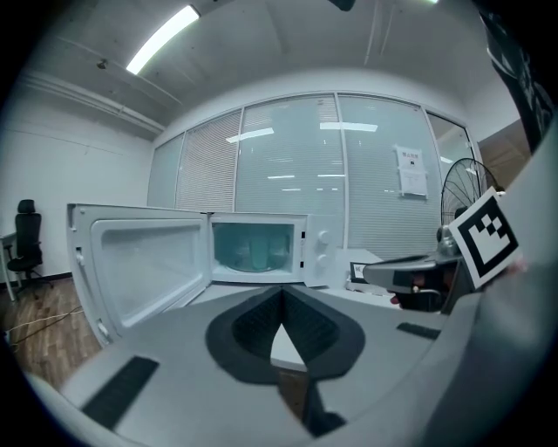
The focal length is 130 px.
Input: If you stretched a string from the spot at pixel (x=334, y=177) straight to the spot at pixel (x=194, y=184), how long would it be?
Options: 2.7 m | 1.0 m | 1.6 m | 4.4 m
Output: 1.6 m
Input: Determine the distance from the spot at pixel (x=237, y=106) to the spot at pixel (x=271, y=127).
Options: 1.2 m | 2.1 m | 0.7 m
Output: 0.7 m
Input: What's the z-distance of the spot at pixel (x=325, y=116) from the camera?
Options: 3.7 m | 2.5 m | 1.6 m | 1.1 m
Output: 1.1 m
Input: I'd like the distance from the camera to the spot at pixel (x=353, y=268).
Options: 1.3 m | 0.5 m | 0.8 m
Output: 0.5 m
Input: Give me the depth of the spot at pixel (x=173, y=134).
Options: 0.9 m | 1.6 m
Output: 1.6 m
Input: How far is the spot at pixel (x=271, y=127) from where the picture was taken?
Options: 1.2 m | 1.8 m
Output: 1.2 m
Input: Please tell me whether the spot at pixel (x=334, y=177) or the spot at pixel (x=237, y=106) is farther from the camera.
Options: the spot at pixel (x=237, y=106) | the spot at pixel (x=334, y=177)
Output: the spot at pixel (x=237, y=106)
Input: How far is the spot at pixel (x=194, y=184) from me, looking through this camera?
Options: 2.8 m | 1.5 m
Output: 1.5 m
